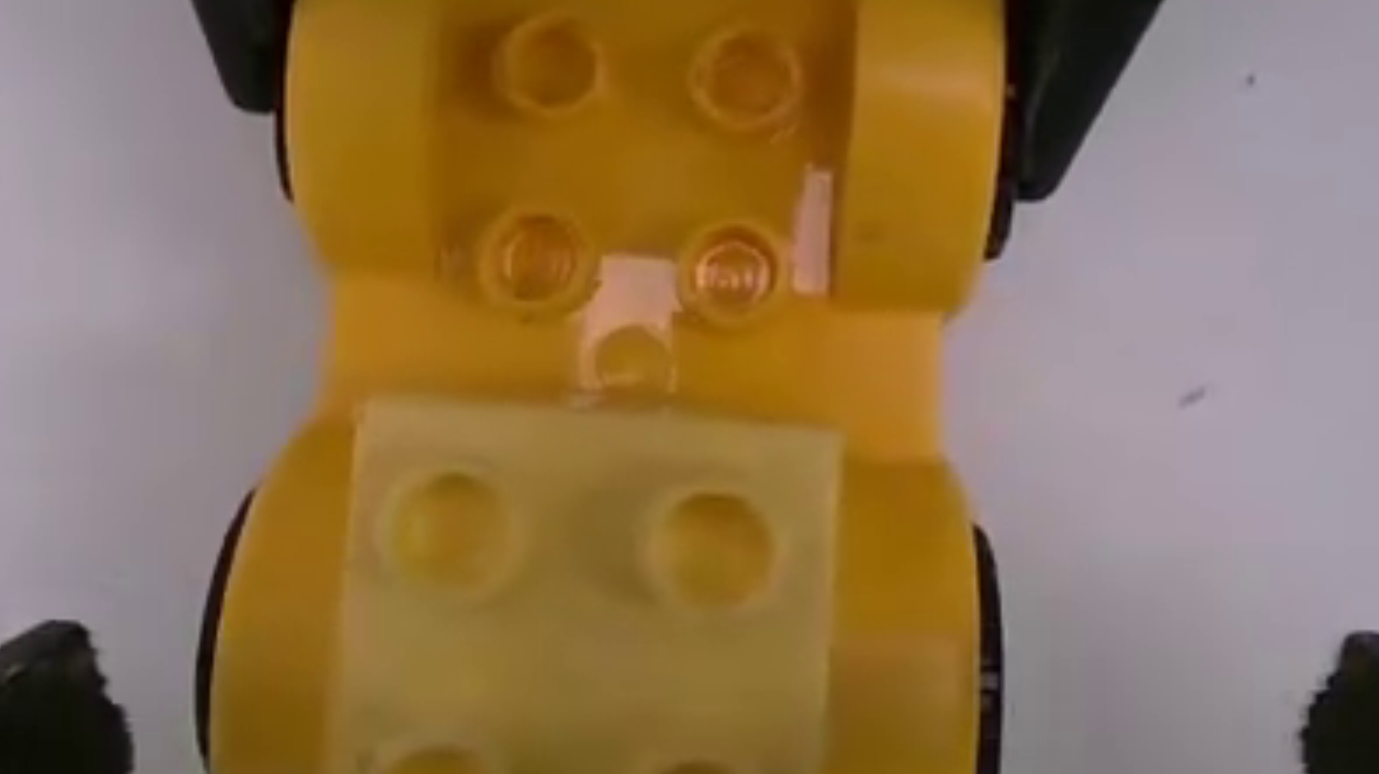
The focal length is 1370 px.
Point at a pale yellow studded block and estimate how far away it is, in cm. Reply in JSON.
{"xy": [589, 593], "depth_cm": 9.0}
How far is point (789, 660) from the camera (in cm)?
8.8
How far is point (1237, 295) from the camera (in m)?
0.13
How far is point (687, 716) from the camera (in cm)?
8.8
